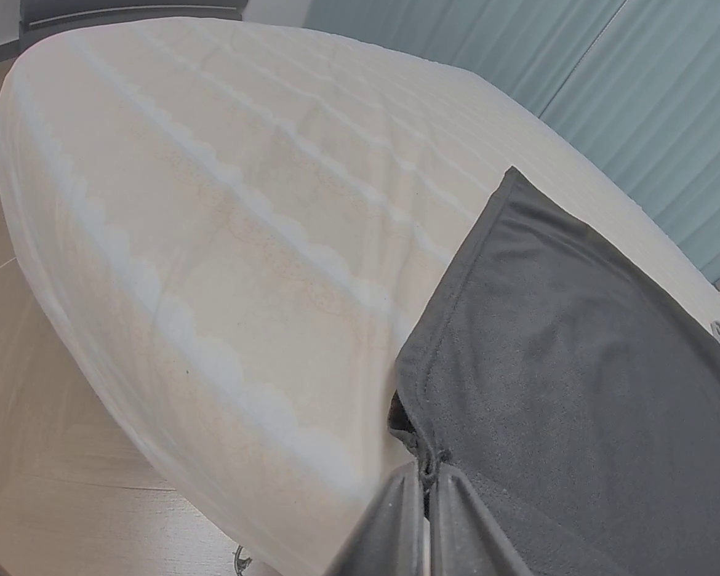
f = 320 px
<question>How far off is the point at (186,137) from whoever took this picture?</question>
<answer>That's 199 mm.</answer>
<question>Compared with the point at (701,197), is the point at (336,215) closer to the camera? Write 1 for yes and 0 for no.</question>
<answer>1</answer>
<question>What's the distance to the point at (373,195) from the camera position?</question>
<answer>Approximately 228 mm.</answer>
<question>camera distance: the point at (251,527) less than the point at (495,265)? Write 1 for yes and 0 for no.</question>
<answer>1</answer>
